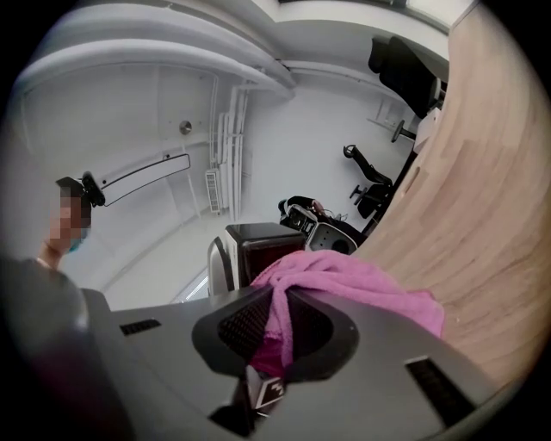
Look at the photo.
closest to cam between the spot at column 195, row 273 and the spot at column 228, row 220?
A. the spot at column 195, row 273 B. the spot at column 228, row 220
A. the spot at column 195, row 273
How far is the spot at column 164, row 176 from me, looking through this camera?
A. 0.7 m B. 0.4 m C. 1.3 m D. 2.5 m
C. 1.3 m
what's the gap in depth from the spot at column 322, row 149 to the spot at column 221, row 180
Round it.
0.5 m
